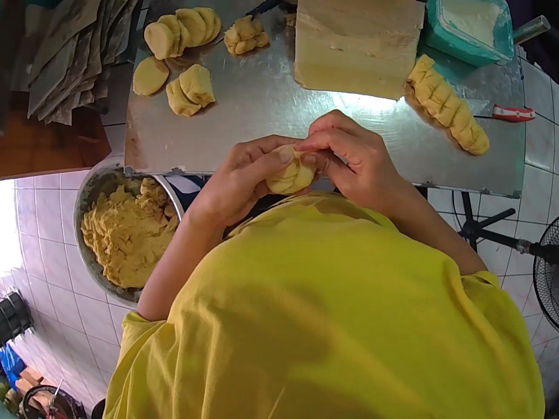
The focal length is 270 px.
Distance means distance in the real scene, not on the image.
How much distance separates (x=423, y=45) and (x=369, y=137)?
26.5 cm

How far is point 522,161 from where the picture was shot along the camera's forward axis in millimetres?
900

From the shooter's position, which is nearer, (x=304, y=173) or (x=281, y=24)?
(x=304, y=173)

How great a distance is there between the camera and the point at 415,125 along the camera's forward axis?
344mm

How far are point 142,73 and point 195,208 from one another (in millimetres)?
262

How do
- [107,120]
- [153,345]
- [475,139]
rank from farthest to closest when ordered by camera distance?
[107,120] > [475,139] > [153,345]

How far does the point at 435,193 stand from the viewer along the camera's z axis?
3.061 feet

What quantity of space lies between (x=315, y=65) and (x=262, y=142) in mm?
158

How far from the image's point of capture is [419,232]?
0.843 feet

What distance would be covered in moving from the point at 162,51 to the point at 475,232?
1217 mm

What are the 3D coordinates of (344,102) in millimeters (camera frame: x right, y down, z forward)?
(89, -153, 351)

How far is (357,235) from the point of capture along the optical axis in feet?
0.745

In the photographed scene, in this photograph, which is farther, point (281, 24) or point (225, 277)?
point (281, 24)

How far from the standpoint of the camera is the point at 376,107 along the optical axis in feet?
1.139

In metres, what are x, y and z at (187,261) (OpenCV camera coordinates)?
(-0.104, 0.057, 0.283)

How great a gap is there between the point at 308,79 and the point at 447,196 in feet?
2.973

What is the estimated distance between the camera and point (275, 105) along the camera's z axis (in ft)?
1.179

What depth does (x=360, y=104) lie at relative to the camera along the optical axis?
0.348m

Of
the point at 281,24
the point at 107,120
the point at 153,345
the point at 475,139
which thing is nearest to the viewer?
the point at 153,345

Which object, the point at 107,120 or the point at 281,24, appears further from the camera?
the point at 107,120

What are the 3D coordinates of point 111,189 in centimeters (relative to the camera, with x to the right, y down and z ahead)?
(-49.4, -6.4, 67.3)

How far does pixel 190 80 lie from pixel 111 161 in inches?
16.76

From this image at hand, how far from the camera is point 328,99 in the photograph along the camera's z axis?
35.2 centimetres
